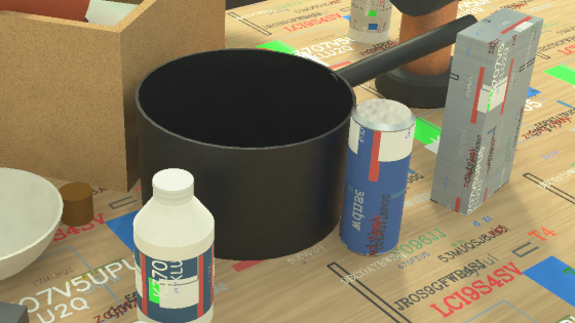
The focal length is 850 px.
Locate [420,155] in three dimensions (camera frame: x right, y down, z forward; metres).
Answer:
(0.141, -0.007, 0.912)

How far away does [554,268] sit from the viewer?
76.0 centimetres

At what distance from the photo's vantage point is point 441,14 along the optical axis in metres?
0.96

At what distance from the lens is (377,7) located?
1136mm

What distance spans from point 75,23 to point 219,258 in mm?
247

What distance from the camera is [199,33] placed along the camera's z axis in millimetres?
947

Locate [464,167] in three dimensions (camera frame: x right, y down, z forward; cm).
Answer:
(16.3, 0.5, 79.7)

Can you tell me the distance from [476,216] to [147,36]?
35.7cm

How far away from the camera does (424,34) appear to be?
0.85 meters

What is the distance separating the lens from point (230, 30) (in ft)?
3.87

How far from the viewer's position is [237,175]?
69.3 centimetres

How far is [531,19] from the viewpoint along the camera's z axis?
30.71 inches
